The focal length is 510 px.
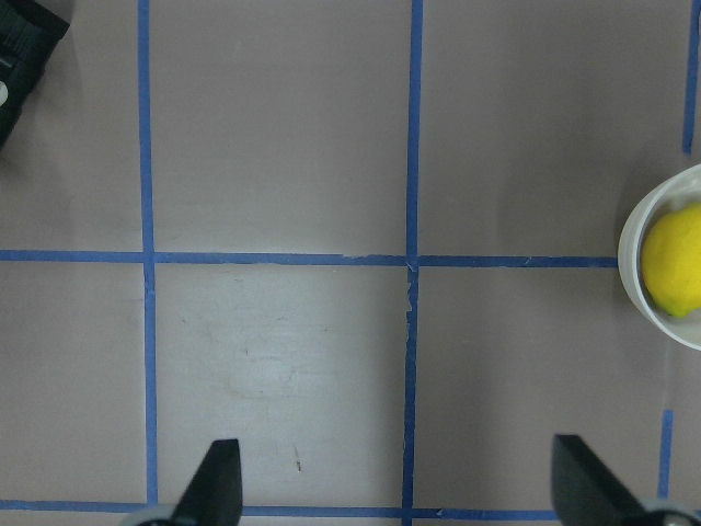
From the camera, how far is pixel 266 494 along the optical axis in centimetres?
48.1

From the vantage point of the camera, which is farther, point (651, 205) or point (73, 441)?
point (73, 441)

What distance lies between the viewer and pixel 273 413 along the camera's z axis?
475mm

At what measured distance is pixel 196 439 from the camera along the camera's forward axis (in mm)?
477

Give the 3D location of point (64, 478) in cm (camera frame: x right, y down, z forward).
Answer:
(-27.5, 20.3, 48.2)

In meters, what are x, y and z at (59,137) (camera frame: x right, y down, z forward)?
(-0.264, -0.115, 0.456)

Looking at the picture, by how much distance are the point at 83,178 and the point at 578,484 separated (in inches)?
18.39

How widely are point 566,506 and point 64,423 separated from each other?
0.48m

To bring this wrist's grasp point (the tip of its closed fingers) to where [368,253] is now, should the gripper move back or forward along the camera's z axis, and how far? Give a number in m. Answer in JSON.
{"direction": "forward", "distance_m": 0.302}

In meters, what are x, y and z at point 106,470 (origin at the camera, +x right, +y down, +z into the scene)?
(-0.234, 0.195, 0.481)

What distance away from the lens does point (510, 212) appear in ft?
1.50

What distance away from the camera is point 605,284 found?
18.23 inches

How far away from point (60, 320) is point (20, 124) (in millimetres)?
181

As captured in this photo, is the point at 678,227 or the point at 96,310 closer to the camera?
the point at 678,227

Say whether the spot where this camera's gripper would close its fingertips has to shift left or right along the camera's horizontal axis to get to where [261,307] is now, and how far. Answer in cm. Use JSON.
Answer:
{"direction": "left", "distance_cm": 9.7}

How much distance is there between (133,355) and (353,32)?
0.35 metres

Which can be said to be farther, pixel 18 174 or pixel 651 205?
pixel 18 174

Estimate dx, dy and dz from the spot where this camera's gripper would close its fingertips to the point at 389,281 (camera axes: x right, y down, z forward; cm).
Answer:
(2.0, -4.3, 30.3)

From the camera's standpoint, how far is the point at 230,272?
464 millimetres

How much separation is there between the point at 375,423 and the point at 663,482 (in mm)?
277

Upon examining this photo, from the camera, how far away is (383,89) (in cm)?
45.0

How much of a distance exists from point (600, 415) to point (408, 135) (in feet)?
1.03

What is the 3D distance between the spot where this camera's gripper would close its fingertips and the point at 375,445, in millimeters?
335

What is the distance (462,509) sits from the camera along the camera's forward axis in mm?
480

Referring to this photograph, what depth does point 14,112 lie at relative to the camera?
0.45 metres
